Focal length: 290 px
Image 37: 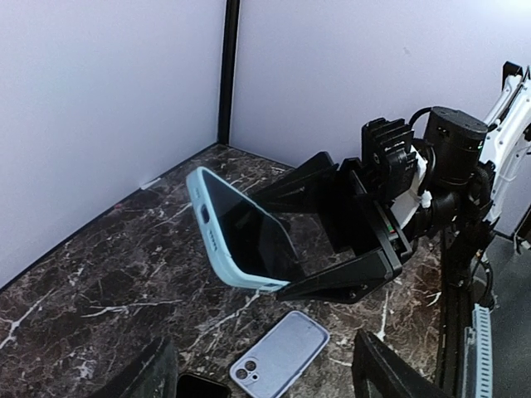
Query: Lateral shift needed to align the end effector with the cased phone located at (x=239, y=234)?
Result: left by 1.4 cm
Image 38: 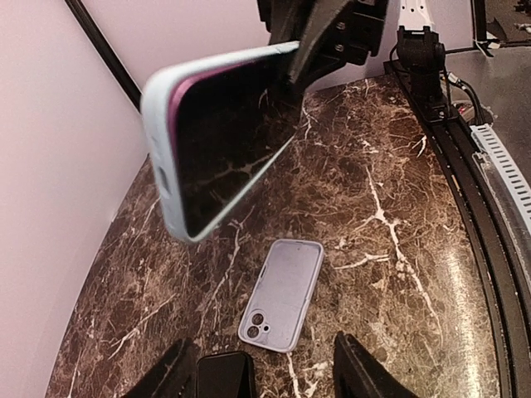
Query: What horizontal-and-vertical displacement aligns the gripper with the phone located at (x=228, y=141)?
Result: left by 1.6 cm / up by 6.1 cm
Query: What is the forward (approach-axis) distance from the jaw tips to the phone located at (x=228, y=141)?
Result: 5.6 cm
